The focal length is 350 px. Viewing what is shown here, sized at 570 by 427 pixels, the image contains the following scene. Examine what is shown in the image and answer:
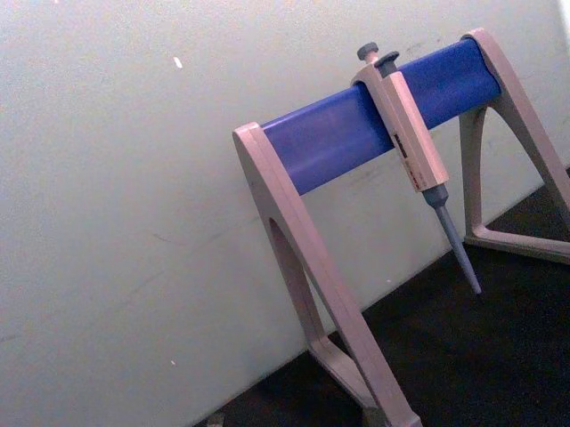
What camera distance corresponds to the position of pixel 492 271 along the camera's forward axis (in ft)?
1.19

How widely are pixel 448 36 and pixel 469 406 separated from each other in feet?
1.33

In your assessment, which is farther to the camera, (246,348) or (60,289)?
(246,348)

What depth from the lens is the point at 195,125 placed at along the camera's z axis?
35.7 centimetres

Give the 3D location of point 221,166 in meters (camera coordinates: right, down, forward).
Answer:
(-0.069, -0.044, 0.372)

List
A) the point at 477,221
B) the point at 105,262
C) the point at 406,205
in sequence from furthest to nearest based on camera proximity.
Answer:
the point at 406,205 → the point at 477,221 → the point at 105,262

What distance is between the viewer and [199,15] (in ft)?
1.11

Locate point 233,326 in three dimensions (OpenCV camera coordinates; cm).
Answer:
(-6.1, 13.7, 40.7)

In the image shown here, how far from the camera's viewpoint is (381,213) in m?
0.44

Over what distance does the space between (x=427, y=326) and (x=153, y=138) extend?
1.063ft

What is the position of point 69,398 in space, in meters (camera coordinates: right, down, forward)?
(-0.228, 0.199, 0.363)

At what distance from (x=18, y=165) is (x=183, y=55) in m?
0.18

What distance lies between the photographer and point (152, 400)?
0.39 m

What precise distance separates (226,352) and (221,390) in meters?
0.05

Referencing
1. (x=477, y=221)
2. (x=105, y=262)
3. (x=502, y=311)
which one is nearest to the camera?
(x=502, y=311)

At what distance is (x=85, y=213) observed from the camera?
33.8 cm

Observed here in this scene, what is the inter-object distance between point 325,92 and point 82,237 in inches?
11.59

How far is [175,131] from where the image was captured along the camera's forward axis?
351 millimetres

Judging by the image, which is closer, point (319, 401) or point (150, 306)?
point (319, 401)

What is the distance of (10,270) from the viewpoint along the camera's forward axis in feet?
1.07

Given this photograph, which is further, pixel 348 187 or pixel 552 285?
pixel 348 187

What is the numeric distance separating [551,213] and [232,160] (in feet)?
1.26

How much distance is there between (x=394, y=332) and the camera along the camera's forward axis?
347 millimetres
